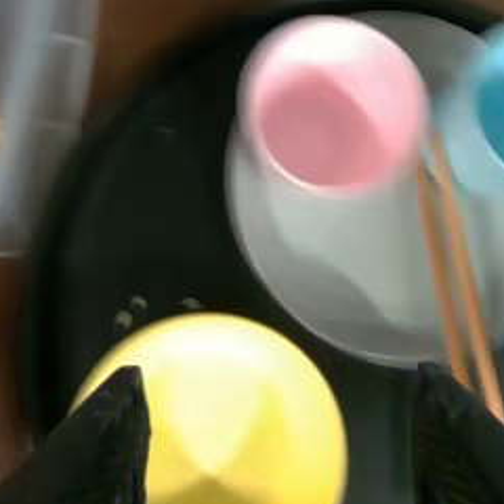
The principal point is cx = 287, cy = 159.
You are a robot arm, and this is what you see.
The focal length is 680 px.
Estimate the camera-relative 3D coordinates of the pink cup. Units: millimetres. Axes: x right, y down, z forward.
[22, -24, 314]
